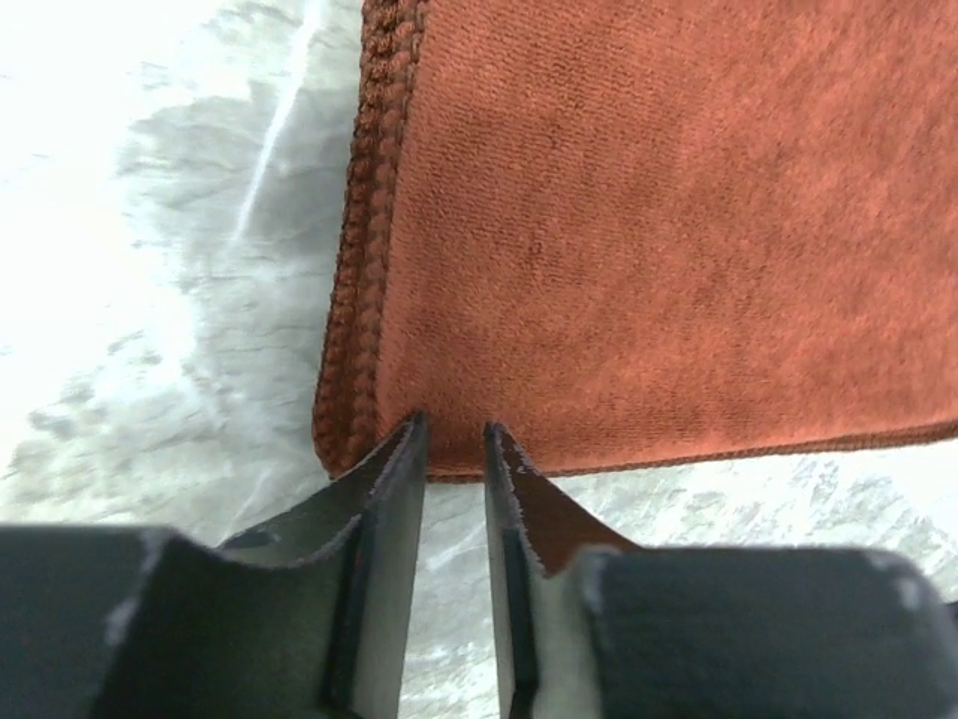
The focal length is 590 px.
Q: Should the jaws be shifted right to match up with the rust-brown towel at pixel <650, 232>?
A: yes
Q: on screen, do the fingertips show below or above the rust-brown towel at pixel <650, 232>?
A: below
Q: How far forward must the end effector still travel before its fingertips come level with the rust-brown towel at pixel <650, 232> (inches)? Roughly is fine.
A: 2 inches
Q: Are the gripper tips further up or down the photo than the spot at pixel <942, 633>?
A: up
